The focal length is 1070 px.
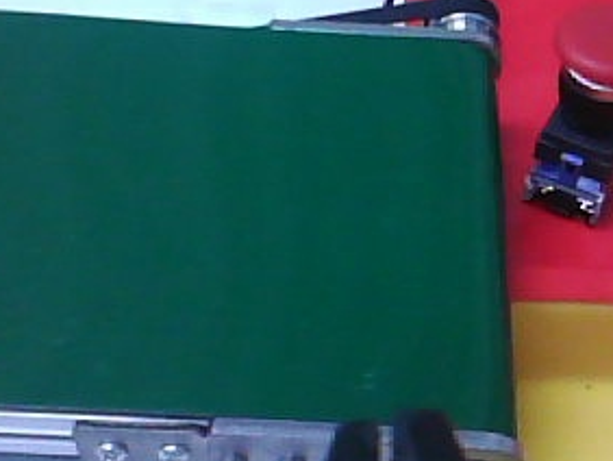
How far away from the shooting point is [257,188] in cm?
31.8

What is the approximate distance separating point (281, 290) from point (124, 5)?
228mm

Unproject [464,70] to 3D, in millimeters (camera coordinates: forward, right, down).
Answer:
(350, 52, -53)

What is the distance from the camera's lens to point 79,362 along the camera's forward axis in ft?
0.920

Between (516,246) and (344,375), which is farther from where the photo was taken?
(516,246)

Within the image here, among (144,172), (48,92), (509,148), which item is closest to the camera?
(144,172)

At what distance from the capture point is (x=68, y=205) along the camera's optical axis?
31.3 cm

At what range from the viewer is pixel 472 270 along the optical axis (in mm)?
298

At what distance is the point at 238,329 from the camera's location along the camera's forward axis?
0.286 m

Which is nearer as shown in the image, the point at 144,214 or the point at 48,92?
the point at 144,214

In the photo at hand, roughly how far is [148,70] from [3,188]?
6.2cm

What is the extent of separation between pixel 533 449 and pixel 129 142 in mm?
158

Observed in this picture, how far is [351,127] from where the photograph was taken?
13.14 inches

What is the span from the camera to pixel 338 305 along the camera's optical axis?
29.1cm

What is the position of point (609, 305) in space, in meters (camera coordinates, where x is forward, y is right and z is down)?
(0.337, 0.097, 0.024)

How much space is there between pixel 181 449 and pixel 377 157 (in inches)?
4.20

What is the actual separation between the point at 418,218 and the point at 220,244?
5.8cm

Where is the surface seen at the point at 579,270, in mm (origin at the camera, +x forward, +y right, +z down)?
(346, 89, 13)

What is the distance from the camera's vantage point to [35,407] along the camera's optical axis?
27.4 cm

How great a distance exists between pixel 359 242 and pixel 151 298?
0.197 ft

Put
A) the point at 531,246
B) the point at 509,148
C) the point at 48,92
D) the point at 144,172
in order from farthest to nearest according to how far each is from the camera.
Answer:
the point at 509,148
the point at 531,246
the point at 48,92
the point at 144,172

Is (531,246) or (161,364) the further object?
(531,246)

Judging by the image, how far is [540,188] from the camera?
392mm
